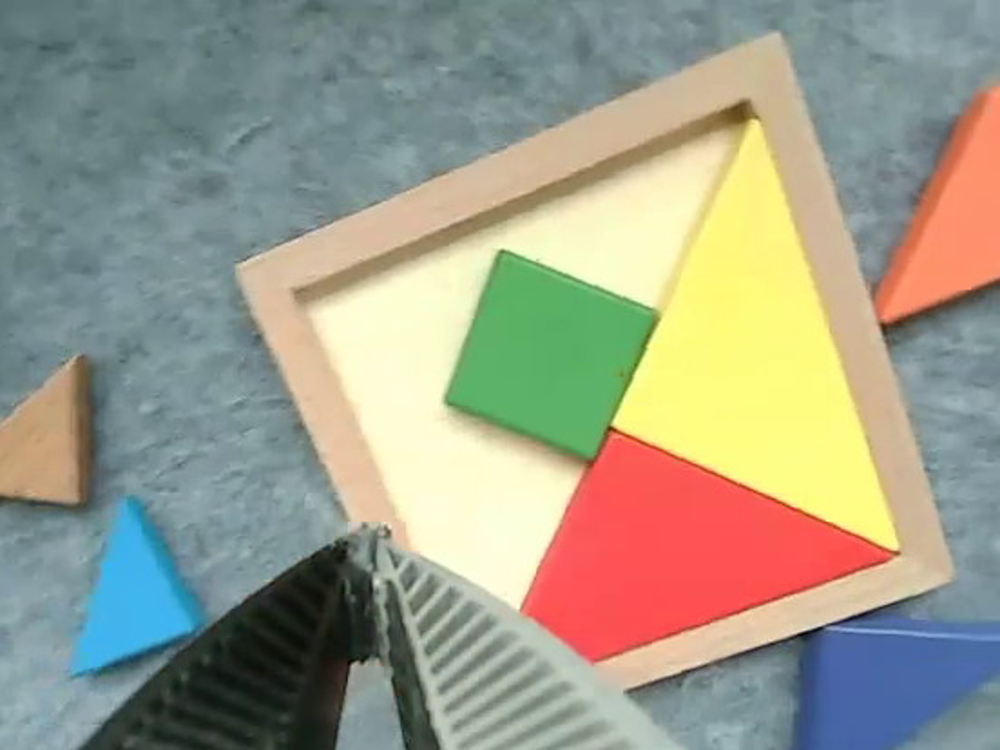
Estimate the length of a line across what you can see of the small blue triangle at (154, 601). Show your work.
True size ≈ 2.6 cm
Edges: (96, 584), (204, 617)
Size in pixels = √((204 − 96)² + (617 − 584)²) = 113 px
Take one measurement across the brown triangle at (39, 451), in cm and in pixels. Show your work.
True size ≈ 2.5 cm
Edges: (7, 416), (84, 498)
Size in pixels = √((84 − 7)² + (498 − 416)²) = 112 px
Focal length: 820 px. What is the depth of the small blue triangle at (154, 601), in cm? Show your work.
Depth = focal length × true size ÷ size in pixels = 820 × 2.6 ÷ 113 = 18.9 cm
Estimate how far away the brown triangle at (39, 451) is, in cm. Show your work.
Depth = focal length × true size ÷ size in pixels = 820 × 2.5 ÷ 112 = 18.3 cm
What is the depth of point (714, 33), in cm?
16.8
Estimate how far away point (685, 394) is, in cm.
17.3
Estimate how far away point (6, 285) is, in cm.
18.7
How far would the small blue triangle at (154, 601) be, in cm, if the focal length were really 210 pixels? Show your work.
Depth = focal length × true size ÷ size in pixels = 210 × 2.6 ÷ 113 = 4.8 cm
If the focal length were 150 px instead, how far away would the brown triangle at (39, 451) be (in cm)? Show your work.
Depth = focal length × true size ÷ size in pixels = 150 × 2.5 ÷ 112 = 3.3 cm
